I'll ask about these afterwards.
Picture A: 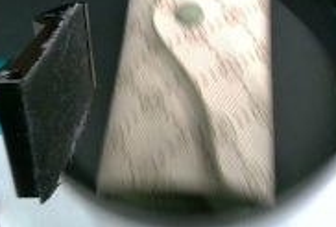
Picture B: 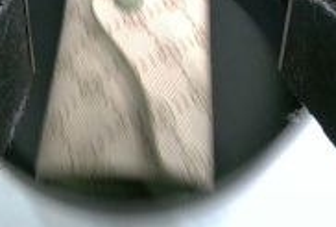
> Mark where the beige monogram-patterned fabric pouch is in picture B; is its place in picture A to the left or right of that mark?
right
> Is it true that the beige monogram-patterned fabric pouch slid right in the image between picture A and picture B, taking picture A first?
no
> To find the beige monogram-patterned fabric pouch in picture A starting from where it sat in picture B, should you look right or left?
right
